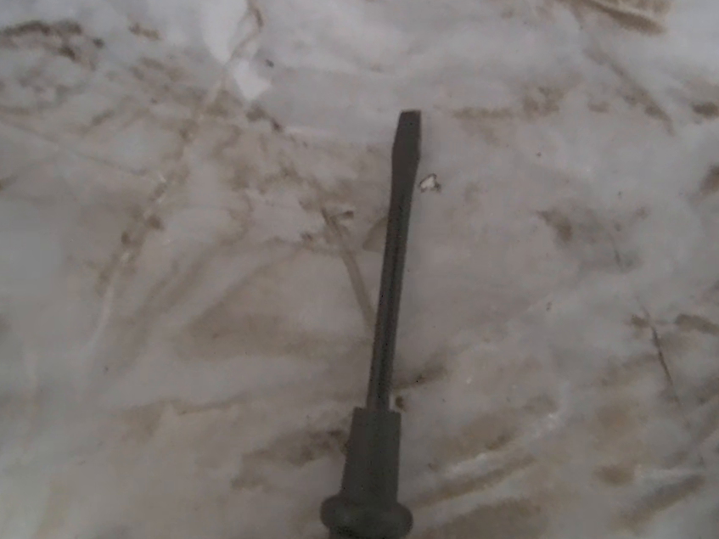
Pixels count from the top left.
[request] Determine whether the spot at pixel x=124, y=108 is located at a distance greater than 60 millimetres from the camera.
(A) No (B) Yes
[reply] B
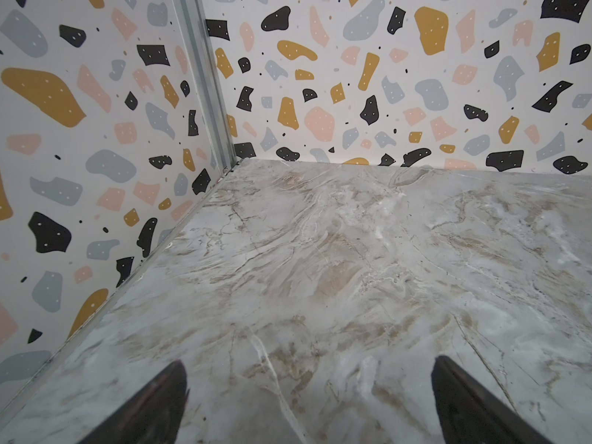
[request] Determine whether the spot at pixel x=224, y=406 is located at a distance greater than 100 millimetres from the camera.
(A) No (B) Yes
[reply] B
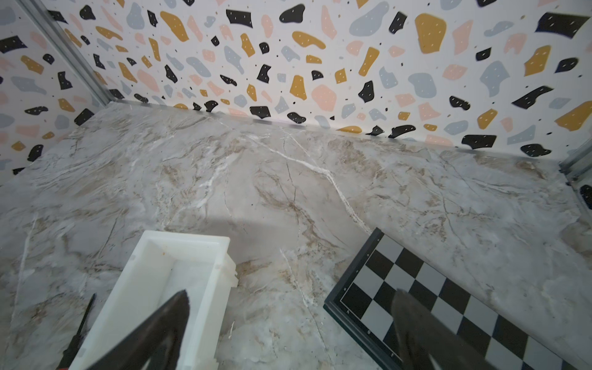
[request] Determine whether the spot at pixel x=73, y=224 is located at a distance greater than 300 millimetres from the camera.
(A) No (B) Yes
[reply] B
